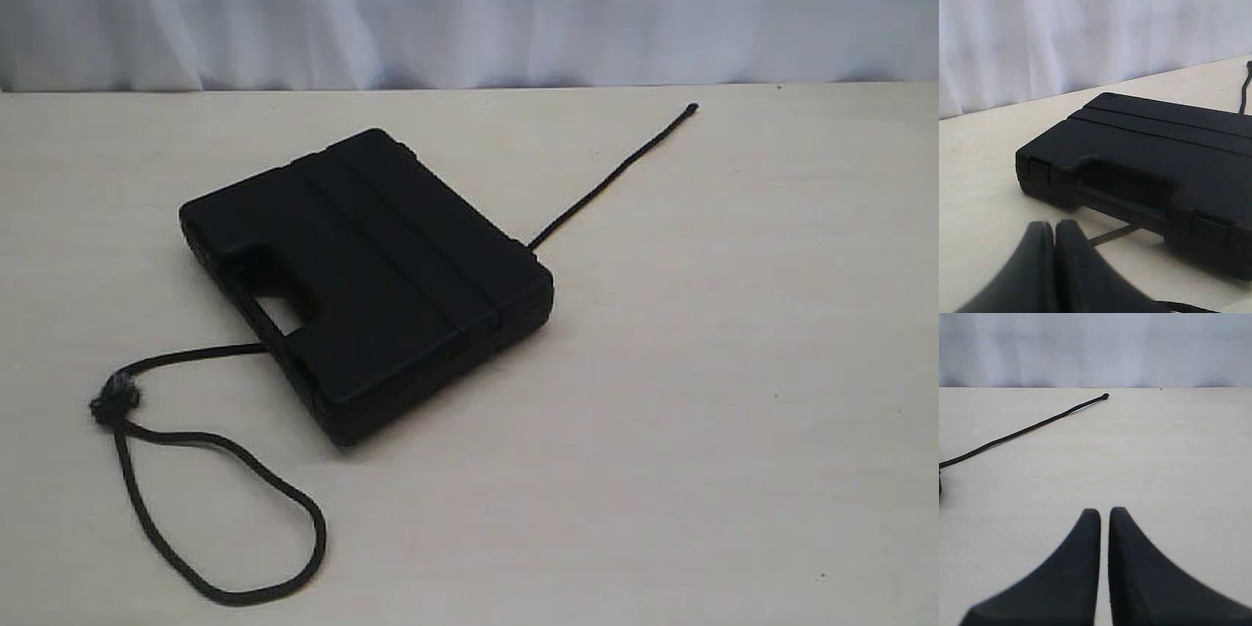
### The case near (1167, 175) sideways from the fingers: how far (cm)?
About 10.9 cm to the right.

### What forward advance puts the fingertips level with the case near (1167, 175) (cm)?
Roughly 23.1 cm.

